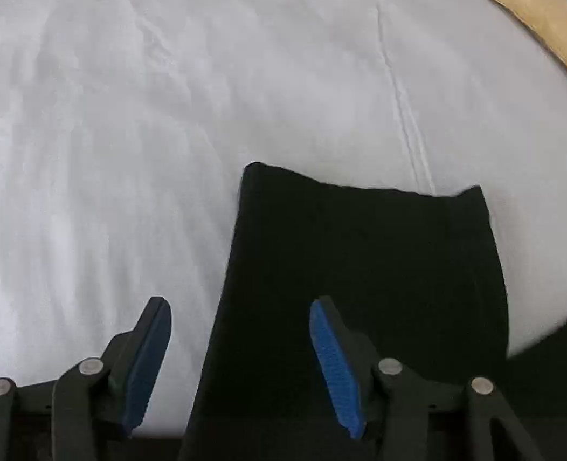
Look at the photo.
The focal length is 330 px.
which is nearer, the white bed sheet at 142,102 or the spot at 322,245 The spot at 322,245.
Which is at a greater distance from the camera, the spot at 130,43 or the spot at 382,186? The spot at 130,43 is further away.
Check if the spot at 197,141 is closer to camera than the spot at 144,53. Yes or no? Yes
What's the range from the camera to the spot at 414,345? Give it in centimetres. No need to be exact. That's 15cm.
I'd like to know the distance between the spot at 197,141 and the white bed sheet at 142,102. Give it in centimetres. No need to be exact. Roughly 6cm.
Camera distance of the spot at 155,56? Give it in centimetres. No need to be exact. Estimated at 22cm.
